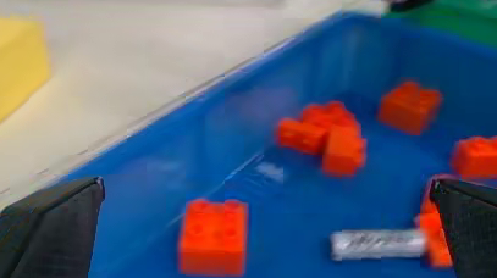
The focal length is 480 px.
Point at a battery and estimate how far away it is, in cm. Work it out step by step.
Pixel: (351, 245)
Edges: (331, 246), (425, 242)
Size in the image = sqrt((425 - 331)**2 + (246 - 242)**2) = 94 px
Physical size ~ 4.6 cm
Distance from the camera = focal length * physical size / size in the image = 480 * 4.6 / 94 = 23.5 cm
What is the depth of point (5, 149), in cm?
32.3
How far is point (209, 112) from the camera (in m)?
0.255
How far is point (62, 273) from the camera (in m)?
0.078
